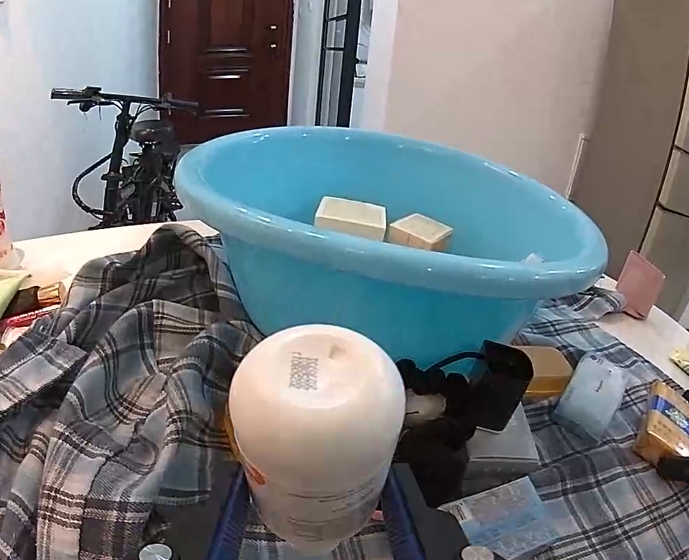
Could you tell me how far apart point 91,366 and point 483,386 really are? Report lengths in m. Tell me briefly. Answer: Looks like 0.23 m.
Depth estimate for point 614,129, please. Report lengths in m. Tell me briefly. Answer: Point 614,129 sits about 1.49 m away.
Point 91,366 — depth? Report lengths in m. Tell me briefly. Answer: Maybe 0.22 m.
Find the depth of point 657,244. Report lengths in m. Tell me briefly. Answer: Close to 1.39 m.
